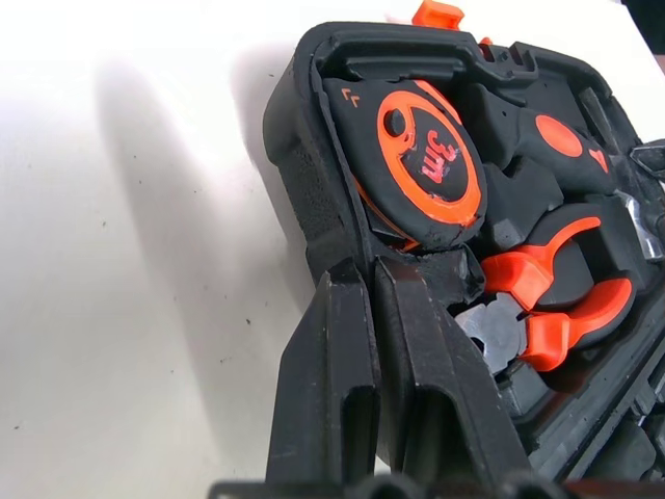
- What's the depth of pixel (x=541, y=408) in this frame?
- About 4.8 in.
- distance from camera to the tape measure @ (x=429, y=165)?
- Maybe 4.5 in.
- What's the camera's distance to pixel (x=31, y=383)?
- About 3.4 in.
